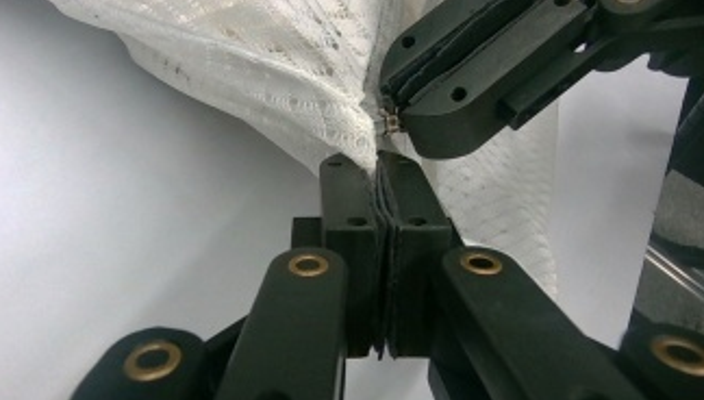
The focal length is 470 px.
**Question:** Which is nearer in depth, the spot at pixel (x=157, y=168) or the spot at pixel (x=405, y=227)?
**Answer:** The spot at pixel (x=405, y=227).

**Question:** How much is the distance from the spot at pixel (x=157, y=168) to the spot at pixel (x=405, y=227)? Measure in inches.
**Answer:** 4.7 in.

**Question:** depth of the spot at pixel (x=81, y=185) relative to the spot at pixel (x=418, y=242), how much more
Measure in inches.
**Answer:** 2.8 in.

